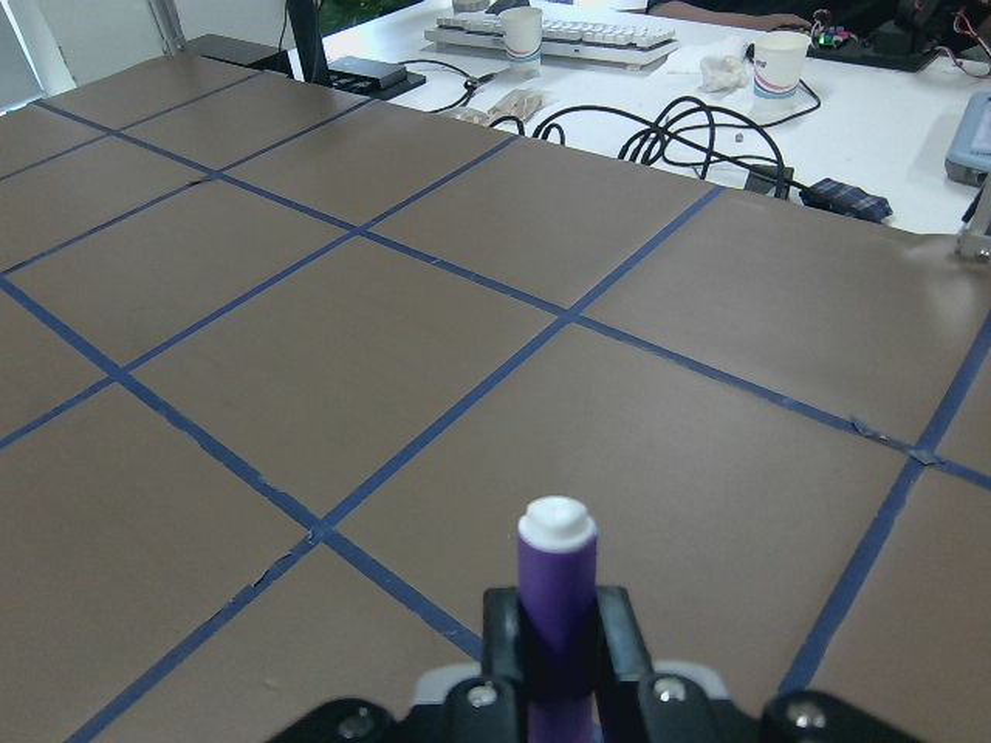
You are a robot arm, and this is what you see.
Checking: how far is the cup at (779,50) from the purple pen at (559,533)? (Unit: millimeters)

about 963 millimeters

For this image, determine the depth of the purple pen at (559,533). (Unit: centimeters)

about 13.3 centimeters

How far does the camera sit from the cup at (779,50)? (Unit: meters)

about 0.915 meters

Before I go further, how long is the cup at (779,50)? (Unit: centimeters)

about 9.5 centimeters

